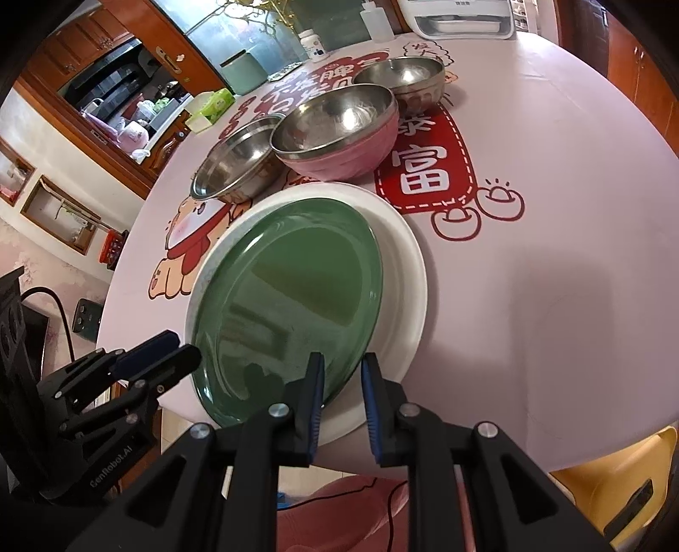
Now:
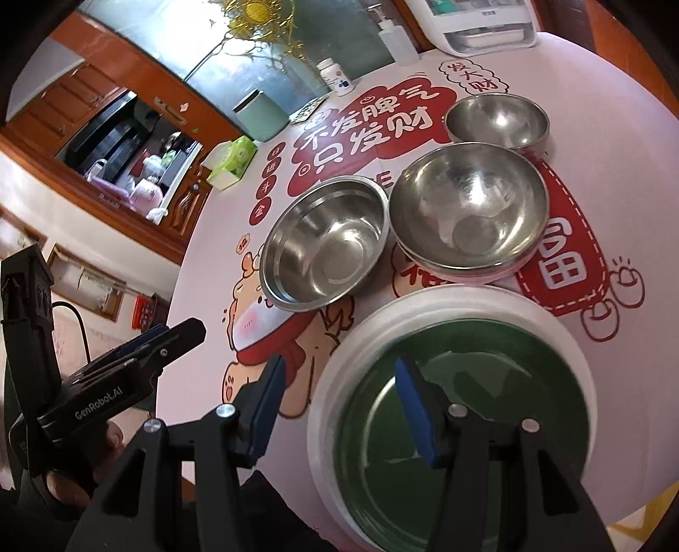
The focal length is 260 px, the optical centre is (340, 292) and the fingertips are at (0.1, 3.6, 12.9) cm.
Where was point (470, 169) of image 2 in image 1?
[347, 101]
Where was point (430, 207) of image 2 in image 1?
[308, 126]
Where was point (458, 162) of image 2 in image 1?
[339, 96]
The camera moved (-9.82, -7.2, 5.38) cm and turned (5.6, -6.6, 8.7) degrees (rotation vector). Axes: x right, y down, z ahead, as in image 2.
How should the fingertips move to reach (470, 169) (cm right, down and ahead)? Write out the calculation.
In image 1: (347, 101)
Lens distortion: too large to triangulate
Estimated depth ≈ 17.3 cm
Right of the camera ≈ 10.4 cm
Down from the camera ≈ -9.9 cm
Offset = (right, down, depth) - fingertips = (10.4, -9.9, 17.3) - (0.1, 3.6, 12.9) = (10.3, -13.5, 4.4) cm
Between the fingers? no
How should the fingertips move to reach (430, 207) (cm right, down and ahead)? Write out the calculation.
In image 1: (308, 126)
Lens distortion: too large to triangulate
Estimated depth ≈ 19.0 cm
Right of the camera ≈ 7.2 cm
Down from the camera ≈ -6.8 cm
Offset = (right, down, depth) - fingertips = (7.2, -6.8, 19.0) - (0.1, 3.6, 12.9) = (7.1, -10.4, 6.1) cm
Between the fingers? no
